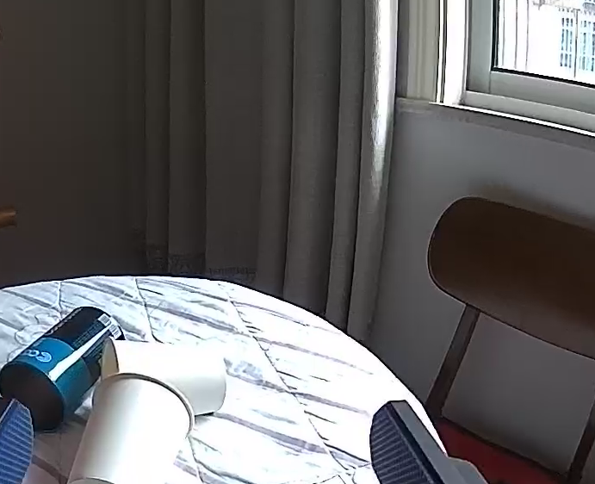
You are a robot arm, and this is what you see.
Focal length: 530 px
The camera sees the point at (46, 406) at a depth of thirty-five centimetres.
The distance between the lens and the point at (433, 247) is eighty-nine centimetres.
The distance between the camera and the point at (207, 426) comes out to thirty-nine centimetres.
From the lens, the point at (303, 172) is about one hundred three centimetres away.
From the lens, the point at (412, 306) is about one hundred four centimetres away.
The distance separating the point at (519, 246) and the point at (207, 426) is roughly sixty centimetres.
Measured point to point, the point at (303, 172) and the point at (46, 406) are seventy-five centimetres apart.
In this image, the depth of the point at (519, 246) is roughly seventy-nine centimetres.
